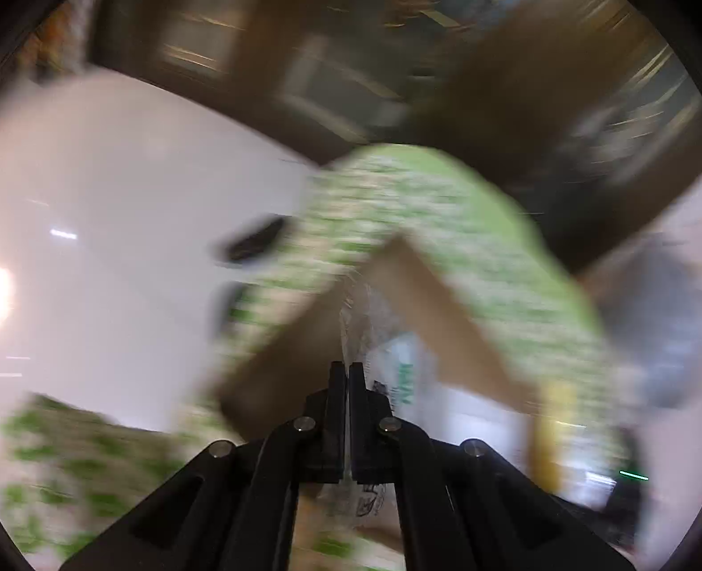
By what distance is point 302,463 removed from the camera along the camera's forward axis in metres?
0.065

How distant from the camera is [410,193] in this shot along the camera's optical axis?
34.4 cm

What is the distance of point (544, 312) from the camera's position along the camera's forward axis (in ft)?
1.264

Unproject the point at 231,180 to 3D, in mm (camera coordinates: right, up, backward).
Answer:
(-387, 348, -794)

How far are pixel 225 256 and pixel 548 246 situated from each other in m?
1.182

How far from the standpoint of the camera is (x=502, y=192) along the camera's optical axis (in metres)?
0.870

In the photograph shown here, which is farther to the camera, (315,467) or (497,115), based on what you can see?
(497,115)

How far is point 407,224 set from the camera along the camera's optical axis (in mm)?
306

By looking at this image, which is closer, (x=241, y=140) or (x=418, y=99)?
(x=418, y=99)

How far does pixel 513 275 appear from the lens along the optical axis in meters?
0.370

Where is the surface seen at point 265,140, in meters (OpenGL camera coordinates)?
(-0.344, 0.595, -0.975)

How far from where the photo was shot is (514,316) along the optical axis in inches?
13.10

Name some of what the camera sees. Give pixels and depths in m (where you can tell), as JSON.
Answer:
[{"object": "clear mask packet", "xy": [393, 361]}, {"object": "box", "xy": [419, 299]}, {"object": "cushion", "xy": [460, 218], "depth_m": 0.357}]

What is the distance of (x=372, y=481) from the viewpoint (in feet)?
0.208

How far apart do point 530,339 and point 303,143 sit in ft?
3.421

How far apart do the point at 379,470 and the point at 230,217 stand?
789 mm

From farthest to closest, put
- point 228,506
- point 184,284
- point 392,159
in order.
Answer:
1. point 184,284
2. point 392,159
3. point 228,506

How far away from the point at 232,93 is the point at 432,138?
0.852 meters
